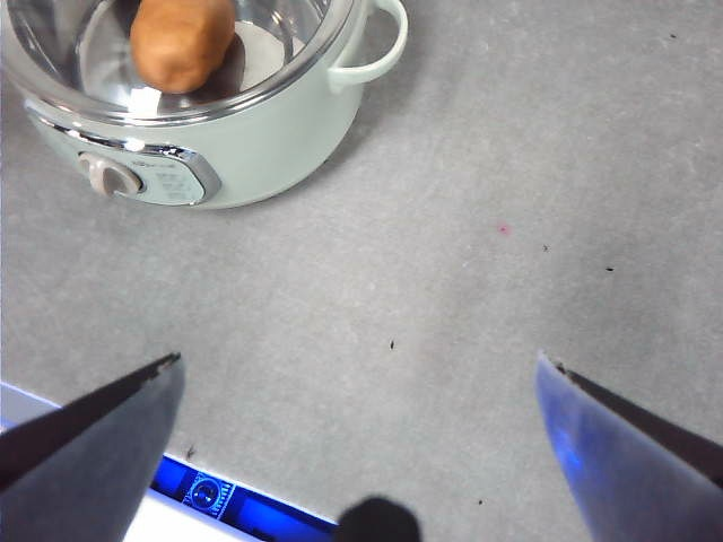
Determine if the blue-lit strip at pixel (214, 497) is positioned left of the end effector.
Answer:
Yes
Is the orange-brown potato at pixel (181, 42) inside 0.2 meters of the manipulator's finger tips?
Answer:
No
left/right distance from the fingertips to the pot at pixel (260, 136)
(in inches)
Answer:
Looks like 2.7 inches left.
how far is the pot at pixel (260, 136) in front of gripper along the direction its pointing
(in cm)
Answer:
21.2 centimeters.
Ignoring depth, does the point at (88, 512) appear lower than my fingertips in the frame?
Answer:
Yes.
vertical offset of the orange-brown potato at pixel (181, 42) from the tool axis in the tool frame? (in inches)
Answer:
Go 3.6 inches up.
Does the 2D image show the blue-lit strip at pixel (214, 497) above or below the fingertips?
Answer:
The blue-lit strip at pixel (214, 497) appears below the fingertips in the 2D image.
